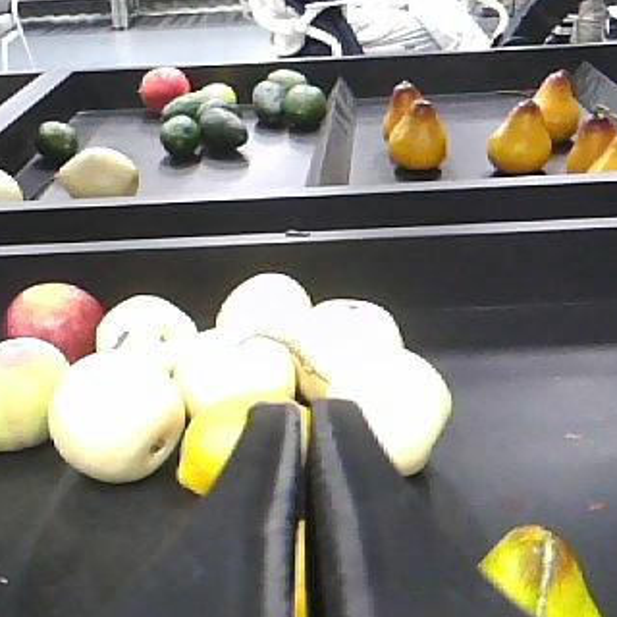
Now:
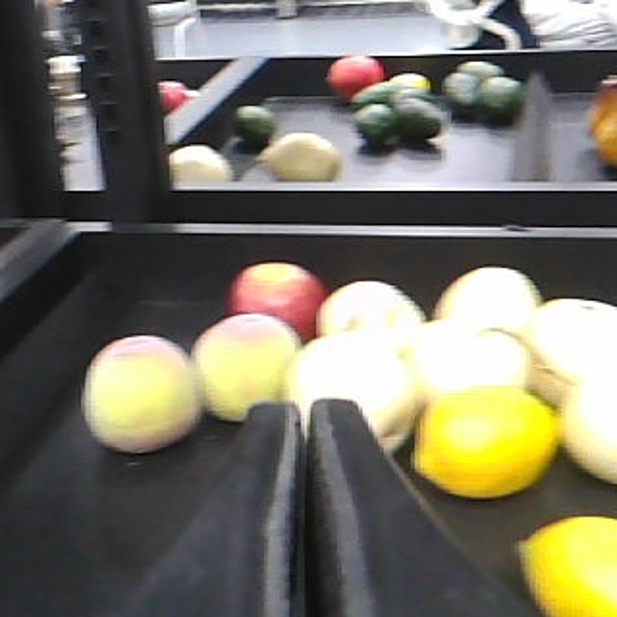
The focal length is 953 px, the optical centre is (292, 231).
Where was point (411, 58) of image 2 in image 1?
[220, 68]
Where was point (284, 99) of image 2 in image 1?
[94, 113]
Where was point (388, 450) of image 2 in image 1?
[153, 465]
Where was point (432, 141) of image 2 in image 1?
[240, 150]
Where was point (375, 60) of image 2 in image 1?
[181, 71]
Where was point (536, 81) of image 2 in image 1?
[338, 88]
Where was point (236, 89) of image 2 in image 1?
[34, 105]
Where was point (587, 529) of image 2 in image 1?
hidden
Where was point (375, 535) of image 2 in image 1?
on the gripper
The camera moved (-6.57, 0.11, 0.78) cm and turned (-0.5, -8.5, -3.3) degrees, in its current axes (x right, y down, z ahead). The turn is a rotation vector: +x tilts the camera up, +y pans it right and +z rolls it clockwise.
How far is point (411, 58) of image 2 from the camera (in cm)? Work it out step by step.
Same point in image 1: (220, 68)
Lens distortion: small
With the camera's turn undone = (220, 68) rotated by (0.5, 8.5, 3.3) degrees = (371, 60)
Disparity in x = 371 − 411 = -40 px
Pixels from centre = 371 − 292 = 79 px
Depth = (focal length × move right − pixels from centre × move ahead) ÷ disparity = (953 × (-6.57) − 79 × 0.78) ÷ (-40) = (-6261.21 − 61.62) ÷ (-40) = -6322.83 ÷ (-40) = 158.1 cm
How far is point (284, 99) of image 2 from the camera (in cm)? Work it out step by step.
Same point in image 1: (94, 113)
Lens distortion: small
With the camera's turn undone = (94, 113) rotated by (0.5, 8.5, 3.3) degrees = (245, 100)
Disparity in x = 245 − 284 = -39 px
Pixels from centre = 245 − 292 = -47 px
Depth = (focal length × move right − pixels from centre × move ahead) ÷ disparity = (953 × (-6.57) − (-47) × 0.78) ÷ (-39) = (-6261.21 − (-36.66)) ÷ (-39) = -6224.55 ÷ (-39) = 159.6 cm
